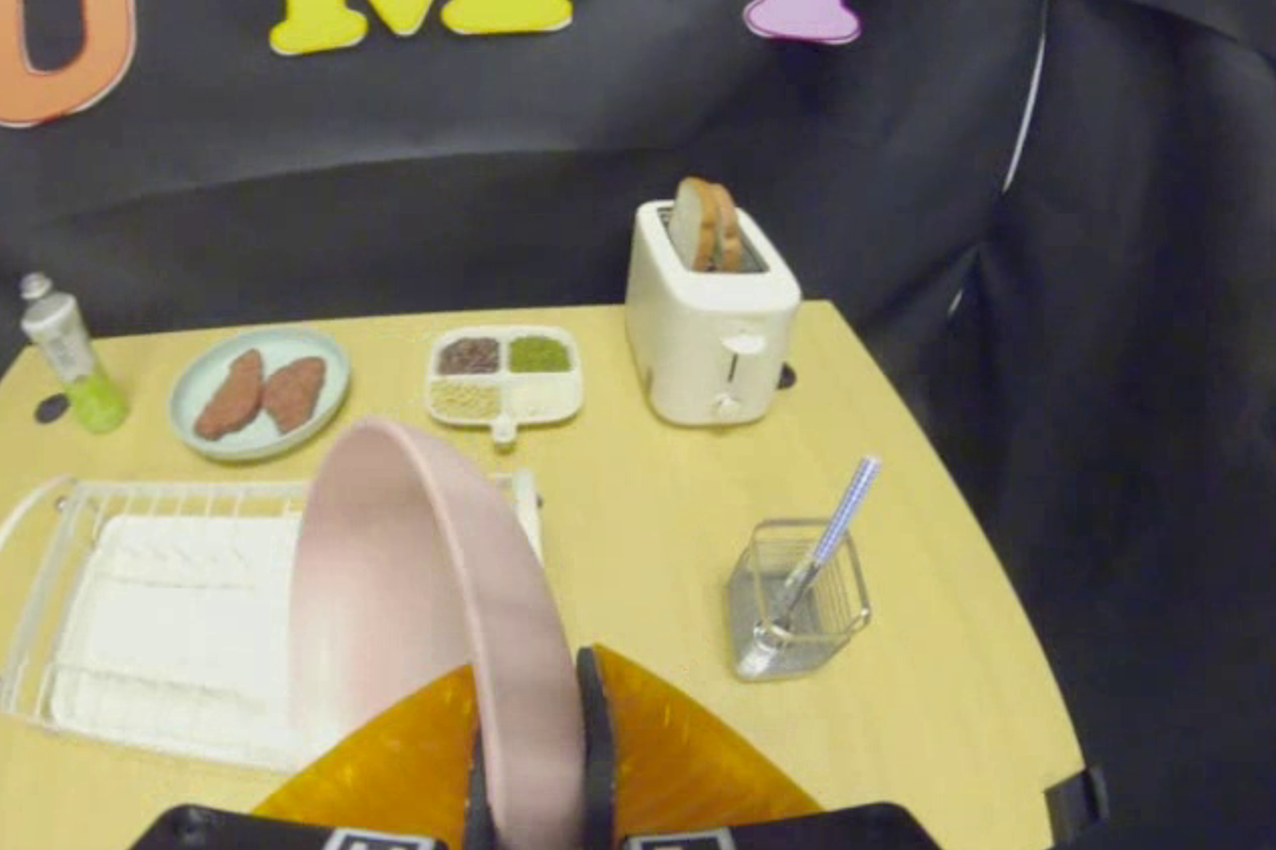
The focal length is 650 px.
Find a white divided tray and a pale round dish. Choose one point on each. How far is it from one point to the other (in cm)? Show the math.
White divided tray: at (504, 377), depth ≈ 69.2 cm
Pale round dish: at (261, 393), depth ≈ 66.5 cm
Gap in the image plane ≈ 26.9 cm
Depth gap = 69.2 - 66.5 = 2.7 cm
Total distance = sqrt(gap in the image plane^2 + depth gap^2) = sqrt(26.9^2 + 2.7^2) = 27.0 cm
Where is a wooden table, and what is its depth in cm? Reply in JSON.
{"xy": [650, 552], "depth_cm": 53.0}
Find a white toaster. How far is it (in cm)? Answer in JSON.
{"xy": [712, 311], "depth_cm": 54.2}
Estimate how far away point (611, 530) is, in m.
0.550
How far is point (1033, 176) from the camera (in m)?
0.701
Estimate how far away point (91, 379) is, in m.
0.577
